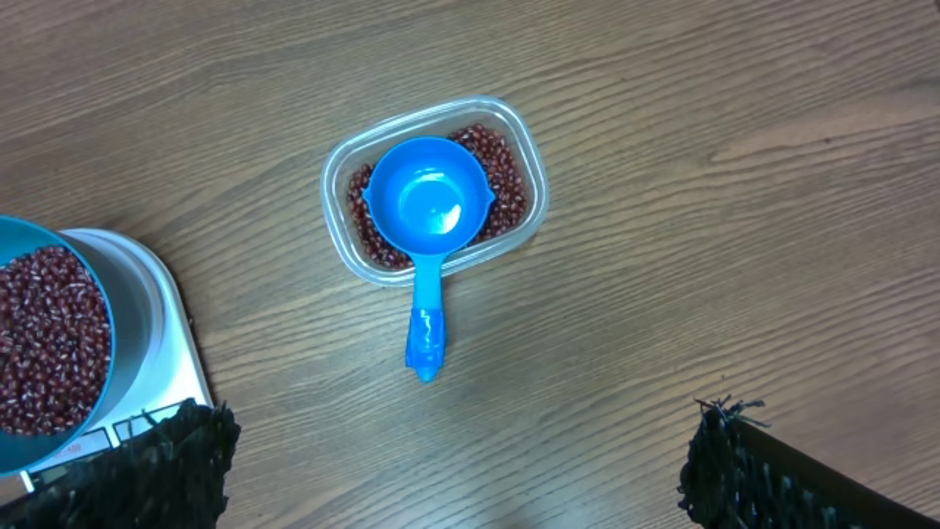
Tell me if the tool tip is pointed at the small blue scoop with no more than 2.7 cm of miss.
No
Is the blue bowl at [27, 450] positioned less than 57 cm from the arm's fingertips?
Yes
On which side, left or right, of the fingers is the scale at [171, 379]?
Left, I think.
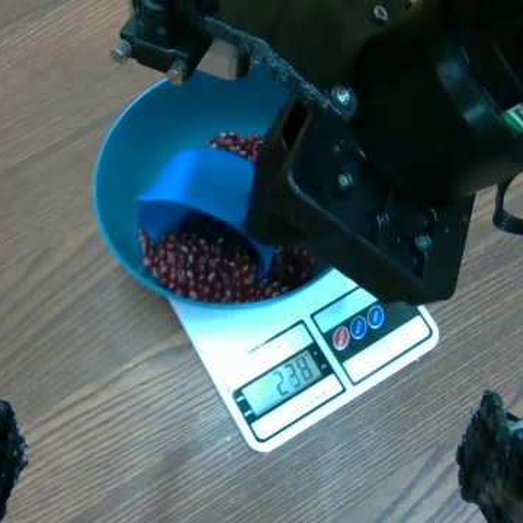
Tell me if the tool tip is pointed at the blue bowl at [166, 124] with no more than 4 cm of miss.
No
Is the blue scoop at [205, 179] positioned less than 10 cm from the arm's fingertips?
No
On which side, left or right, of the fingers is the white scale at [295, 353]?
Right, I think.
